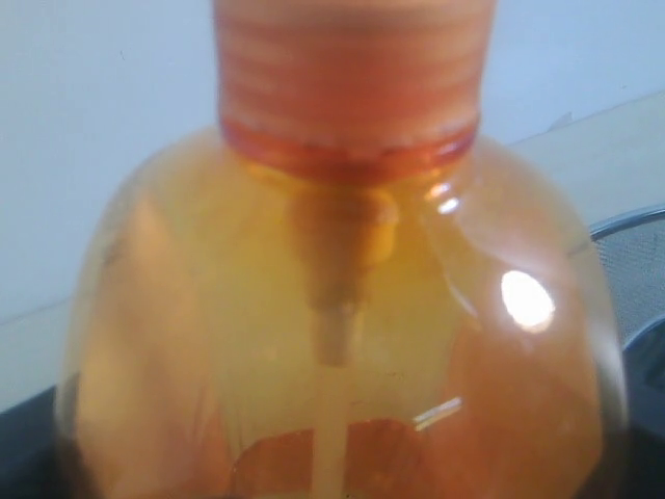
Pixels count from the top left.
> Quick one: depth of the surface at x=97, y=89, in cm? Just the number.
36.6
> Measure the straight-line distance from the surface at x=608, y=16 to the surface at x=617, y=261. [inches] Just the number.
9.9
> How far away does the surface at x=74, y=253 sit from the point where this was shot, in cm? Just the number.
44.0
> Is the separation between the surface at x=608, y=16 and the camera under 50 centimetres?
yes
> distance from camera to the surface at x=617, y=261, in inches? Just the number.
9.7
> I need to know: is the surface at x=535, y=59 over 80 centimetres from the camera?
no
